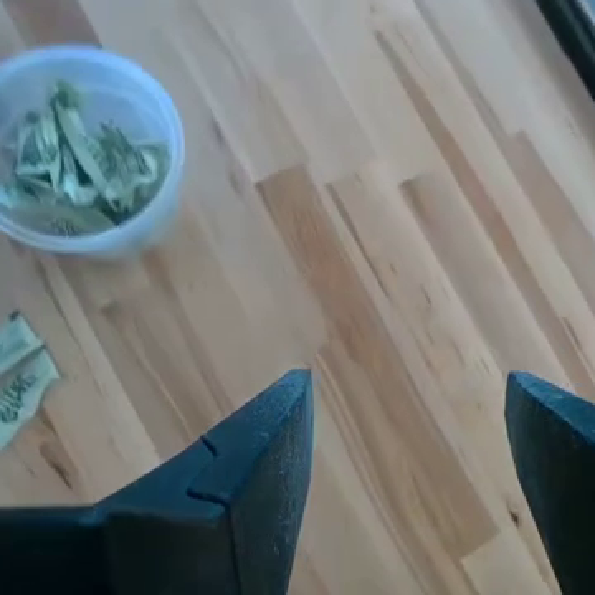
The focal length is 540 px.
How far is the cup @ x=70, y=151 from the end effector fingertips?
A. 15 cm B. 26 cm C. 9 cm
B.
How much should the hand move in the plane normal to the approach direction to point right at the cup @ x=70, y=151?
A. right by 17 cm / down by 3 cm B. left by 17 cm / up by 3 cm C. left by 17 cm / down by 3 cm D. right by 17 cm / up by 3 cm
B.
